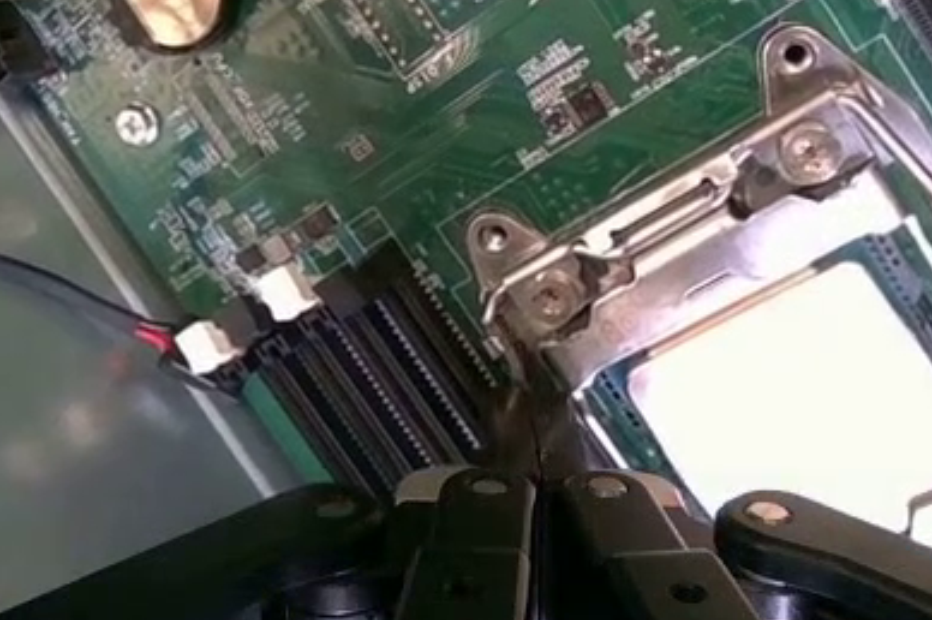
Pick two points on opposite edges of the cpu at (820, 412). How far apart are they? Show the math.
True size ≈ 4.2 cm
Endpoints: (695, 492), (920, 349)
Apparent size = sqrt((920 - 695)^2 + (492 - 349)^2) = 267 px
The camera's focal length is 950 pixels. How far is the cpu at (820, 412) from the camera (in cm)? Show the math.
Depth = focal length * true size / apparent size = 950 * 4.2 / 267 = 14.9 cm
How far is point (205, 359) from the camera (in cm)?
16.4
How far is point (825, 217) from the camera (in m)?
0.139
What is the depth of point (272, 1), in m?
0.164
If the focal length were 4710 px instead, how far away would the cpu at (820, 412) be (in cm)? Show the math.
Depth = focal length * true size / apparent size = 4710 * 4.2 / 267 = 74.1 cm
